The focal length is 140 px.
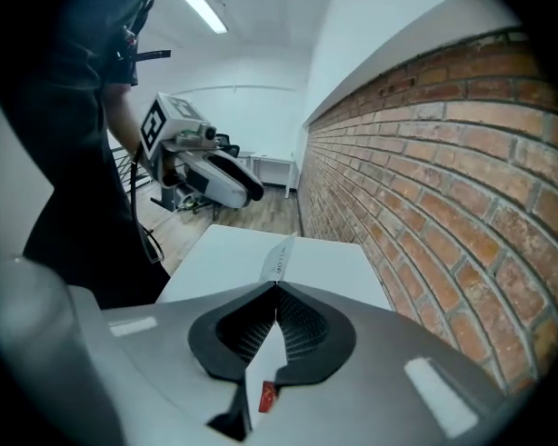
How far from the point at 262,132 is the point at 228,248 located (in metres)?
2.701

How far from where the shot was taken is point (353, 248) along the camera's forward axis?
0.481 meters

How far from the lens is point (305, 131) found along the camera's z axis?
7.315 feet

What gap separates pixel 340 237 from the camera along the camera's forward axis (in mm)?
696

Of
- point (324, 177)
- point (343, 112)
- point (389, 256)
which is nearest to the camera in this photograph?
point (389, 256)

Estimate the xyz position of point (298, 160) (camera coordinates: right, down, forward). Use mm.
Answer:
(386, -1235, 2531)

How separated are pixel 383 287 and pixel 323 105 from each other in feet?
4.273

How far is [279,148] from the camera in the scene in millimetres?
2495

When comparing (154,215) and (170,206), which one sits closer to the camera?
(170,206)

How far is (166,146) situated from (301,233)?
5.778 ft

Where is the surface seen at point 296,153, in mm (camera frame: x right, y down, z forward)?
(346, -1343, 2472)

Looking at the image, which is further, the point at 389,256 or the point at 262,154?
the point at 262,154

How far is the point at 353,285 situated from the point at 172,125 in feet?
1.654

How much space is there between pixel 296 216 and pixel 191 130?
2.032m

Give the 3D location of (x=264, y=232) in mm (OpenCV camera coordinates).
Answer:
(-52, 37, 499)

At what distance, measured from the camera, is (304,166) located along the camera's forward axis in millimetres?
2210

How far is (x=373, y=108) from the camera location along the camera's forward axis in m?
0.416

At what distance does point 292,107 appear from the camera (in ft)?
6.864

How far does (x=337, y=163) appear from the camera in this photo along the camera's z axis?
0.835 m

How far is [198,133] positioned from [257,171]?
2.912 meters

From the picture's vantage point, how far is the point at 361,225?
52.1 cm

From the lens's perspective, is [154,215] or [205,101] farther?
[205,101]

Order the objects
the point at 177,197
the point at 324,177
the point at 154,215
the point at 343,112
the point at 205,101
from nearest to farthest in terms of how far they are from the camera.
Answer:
1. the point at 177,197
2. the point at 343,112
3. the point at 324,177
4. the point at 154,215
5. the point at 205,101
